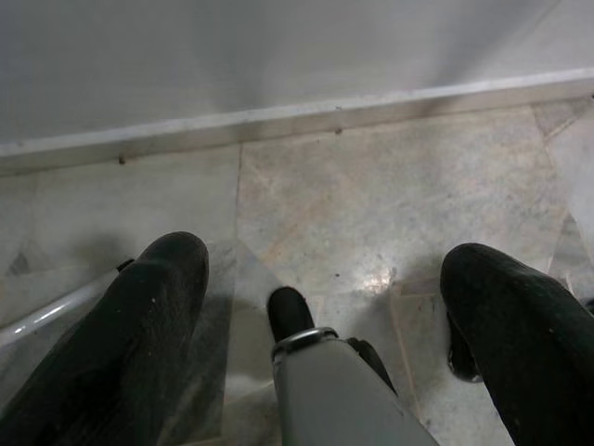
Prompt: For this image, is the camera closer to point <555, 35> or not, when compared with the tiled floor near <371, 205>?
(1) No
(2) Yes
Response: 2

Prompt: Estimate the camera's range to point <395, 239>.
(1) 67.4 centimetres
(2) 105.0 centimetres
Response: 1

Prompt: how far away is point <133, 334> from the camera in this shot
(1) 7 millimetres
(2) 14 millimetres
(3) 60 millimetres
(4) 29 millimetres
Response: 3

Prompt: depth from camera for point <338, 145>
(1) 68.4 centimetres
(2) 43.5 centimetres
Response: 1

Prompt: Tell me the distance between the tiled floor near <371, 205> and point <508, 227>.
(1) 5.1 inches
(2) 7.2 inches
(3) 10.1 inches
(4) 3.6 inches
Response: 3

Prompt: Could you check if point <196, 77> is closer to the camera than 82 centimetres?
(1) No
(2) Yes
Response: 2

